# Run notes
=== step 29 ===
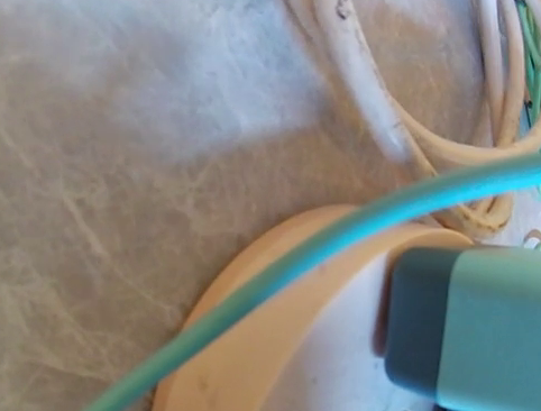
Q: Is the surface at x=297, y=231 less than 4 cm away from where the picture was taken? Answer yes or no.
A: no
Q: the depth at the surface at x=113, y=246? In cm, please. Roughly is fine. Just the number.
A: 8
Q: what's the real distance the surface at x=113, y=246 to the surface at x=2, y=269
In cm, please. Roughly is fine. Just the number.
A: 2
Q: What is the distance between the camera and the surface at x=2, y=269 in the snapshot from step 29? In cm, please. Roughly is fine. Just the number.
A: 7
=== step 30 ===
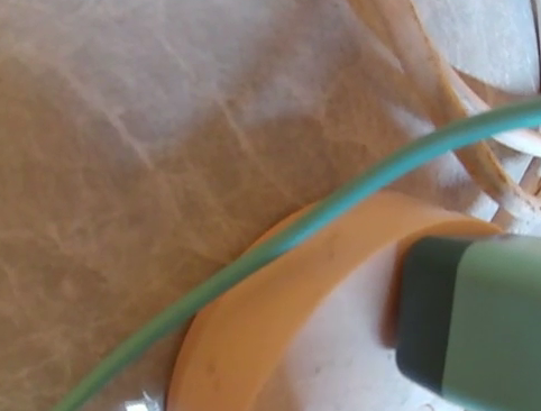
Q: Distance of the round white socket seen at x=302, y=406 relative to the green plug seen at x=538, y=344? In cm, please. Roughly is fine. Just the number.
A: 4
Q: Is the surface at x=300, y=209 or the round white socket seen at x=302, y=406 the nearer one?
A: round white socket seen at x=302, y=406
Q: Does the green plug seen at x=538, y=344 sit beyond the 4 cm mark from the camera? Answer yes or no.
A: yes
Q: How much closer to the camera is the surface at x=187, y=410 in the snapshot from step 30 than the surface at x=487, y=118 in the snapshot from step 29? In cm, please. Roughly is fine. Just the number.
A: 7
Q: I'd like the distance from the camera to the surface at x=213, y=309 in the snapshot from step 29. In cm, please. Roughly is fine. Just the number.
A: 9
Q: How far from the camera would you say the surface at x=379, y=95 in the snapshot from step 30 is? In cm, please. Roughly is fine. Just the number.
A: 11
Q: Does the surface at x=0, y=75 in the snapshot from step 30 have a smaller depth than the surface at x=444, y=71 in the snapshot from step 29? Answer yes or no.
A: yes
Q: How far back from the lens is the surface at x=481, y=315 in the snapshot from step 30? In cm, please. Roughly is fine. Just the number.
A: 7
